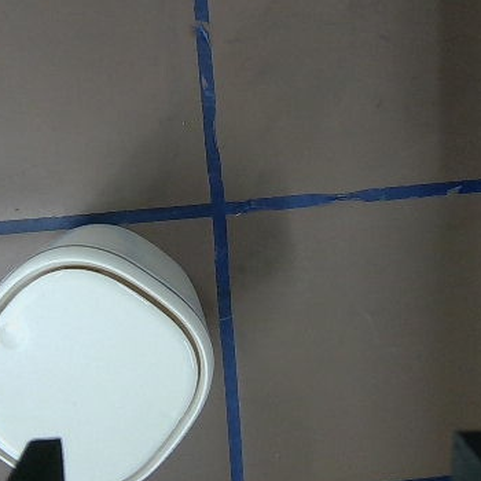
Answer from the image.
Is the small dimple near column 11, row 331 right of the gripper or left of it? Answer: left
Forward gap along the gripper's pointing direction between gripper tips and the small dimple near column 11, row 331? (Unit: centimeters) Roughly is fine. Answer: About 18 centimeters, forward only.
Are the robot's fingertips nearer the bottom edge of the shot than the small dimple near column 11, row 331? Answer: Yes.
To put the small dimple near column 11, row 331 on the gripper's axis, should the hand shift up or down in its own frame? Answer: You'd move down.
